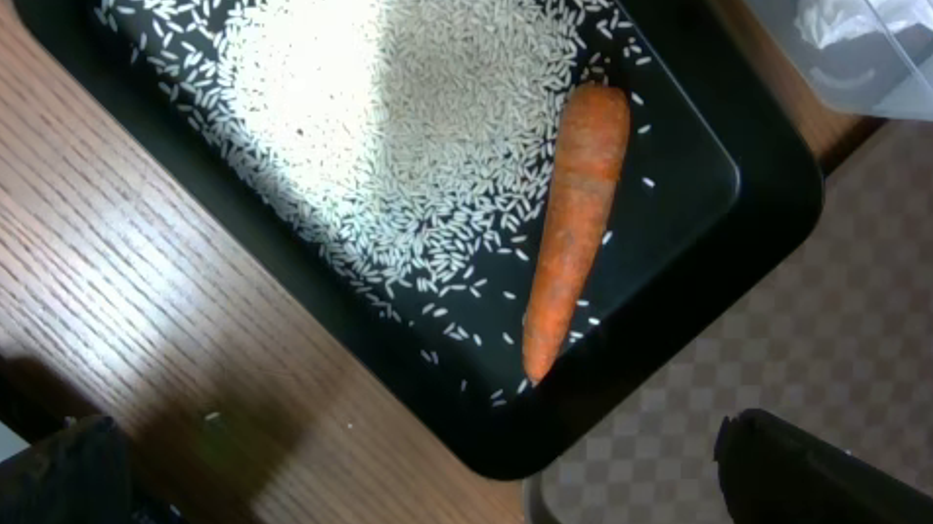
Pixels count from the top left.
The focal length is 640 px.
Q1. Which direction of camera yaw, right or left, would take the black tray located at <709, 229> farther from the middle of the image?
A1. left

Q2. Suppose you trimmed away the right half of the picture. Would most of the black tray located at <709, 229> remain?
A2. no

